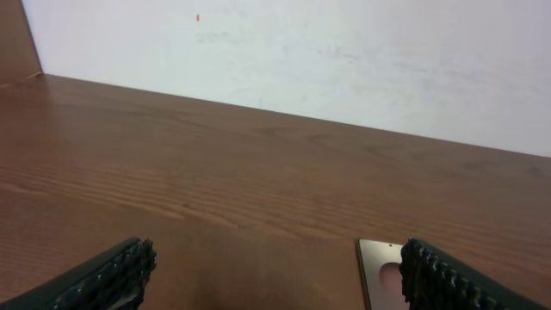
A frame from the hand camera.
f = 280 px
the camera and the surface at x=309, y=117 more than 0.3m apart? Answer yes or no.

yes

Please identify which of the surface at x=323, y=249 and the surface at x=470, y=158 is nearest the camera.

In this photo, of the surface at x=323, y=249 and the surface at x=470, y=158, the one closer to the camera is the surface at x=323, y=249.

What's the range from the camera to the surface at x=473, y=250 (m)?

The surface at x=473, y=250 sits 0.343m from the camera.

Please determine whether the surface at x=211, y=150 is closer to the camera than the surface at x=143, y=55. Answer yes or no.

yes

